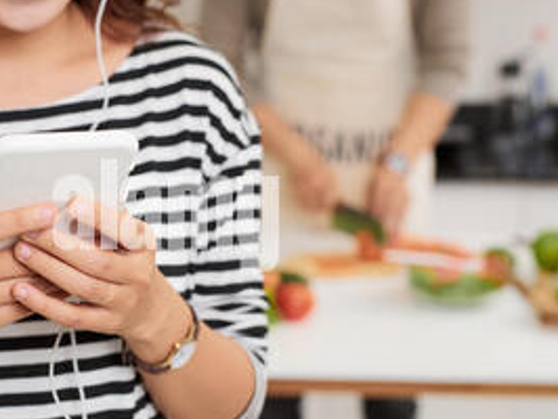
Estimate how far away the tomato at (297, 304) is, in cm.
130.6
